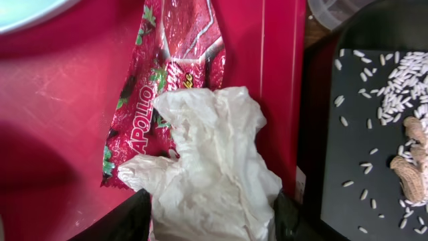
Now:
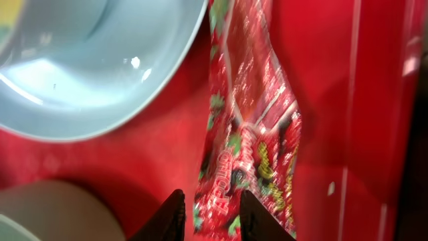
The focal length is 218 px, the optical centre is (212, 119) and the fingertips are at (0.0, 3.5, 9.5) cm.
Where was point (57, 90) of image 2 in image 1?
out of view
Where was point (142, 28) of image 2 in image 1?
out of view
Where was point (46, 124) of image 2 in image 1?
out of view
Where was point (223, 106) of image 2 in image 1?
[154, 32]
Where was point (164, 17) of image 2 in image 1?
out of view
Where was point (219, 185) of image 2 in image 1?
[137, 125]
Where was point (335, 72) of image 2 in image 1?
[252, 18]
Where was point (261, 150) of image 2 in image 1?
[186, 83]
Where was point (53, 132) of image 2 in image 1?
out of view
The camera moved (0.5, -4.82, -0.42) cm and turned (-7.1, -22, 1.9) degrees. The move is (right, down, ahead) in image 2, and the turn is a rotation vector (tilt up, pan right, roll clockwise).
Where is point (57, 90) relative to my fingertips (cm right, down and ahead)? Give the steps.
Match in image 1: out of view, so can't triangulate
Depth ≈ 12.5 cm
Right of the camera = (x - centre x) * depth / focal length = (57 - 212) * 12.5 / 218 = -8.9 cm
Down from the camera = (y - centre y) * depth / focal length = (90 - 119) * 12.5 / 218 = -1.7 cm
Offset = (right, down, depth) - fingertips = (-8.9, -1.7, 12.5) - (0.0, 3.5, 9.5) = (-8.9, -5.2, 3.0) cm
If I closed now, would that point be between the fingertips? no
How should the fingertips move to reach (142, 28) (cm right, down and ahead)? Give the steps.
Match in image 1: out of view, so can't triangulate
Depth ≈ 10.7 cm
Right of the camera = (x - centre x) * depth / focal length = (142 - 212) * 10.7 / 218 = -3.4 cm
Down from the camera = (y - centre y) * depth / focal length = (28 - 119) * 10.7 / 218 = -4.5 cm
Offset = (right, down, depth) - fingertips = (-3.4, -4.5, 10.7) - (0.0, 3.5, 9.5) = (-3.4, -8.0, 1.2) cm
If I closed now, would that point be between the fingertips? no
